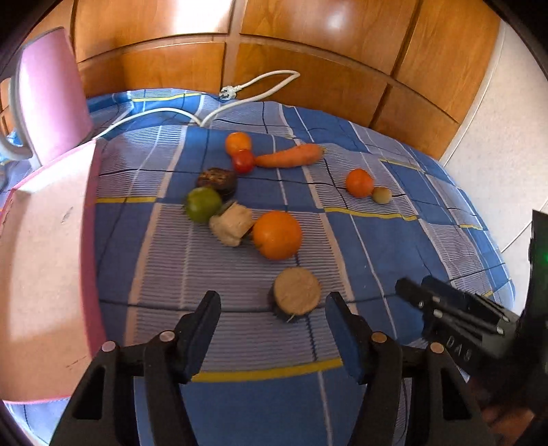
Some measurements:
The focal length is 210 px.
gripper opening for the red tomato @ (242, 160) (inches): 1.0
farther from lens, the blue checked cloth @ (158, 262) or the red tomato @ (242, 160): red tomato
more remote of the green fruit @ (204, 202) and the carrot @ (307, 154): carrot
Euclidean the blue checked cloth @ (158, 262)–the carrot @ (307, 154) (inches): 8.6
